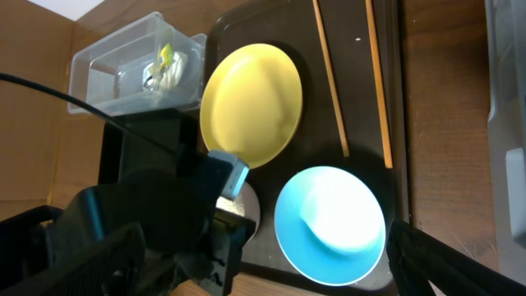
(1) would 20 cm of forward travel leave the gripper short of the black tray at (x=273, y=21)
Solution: yes
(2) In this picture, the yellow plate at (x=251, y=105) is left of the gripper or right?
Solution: left
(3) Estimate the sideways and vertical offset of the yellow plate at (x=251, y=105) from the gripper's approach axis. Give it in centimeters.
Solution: 1.6 cm left / 4.0 cm down
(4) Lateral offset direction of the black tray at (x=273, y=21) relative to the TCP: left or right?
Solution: right
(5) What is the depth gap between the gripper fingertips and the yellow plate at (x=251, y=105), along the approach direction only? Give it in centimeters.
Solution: roughly 32.0 cm
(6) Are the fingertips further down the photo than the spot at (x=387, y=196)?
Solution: yes
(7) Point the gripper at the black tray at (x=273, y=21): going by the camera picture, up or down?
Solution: up
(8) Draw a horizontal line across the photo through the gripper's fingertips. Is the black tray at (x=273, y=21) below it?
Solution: no
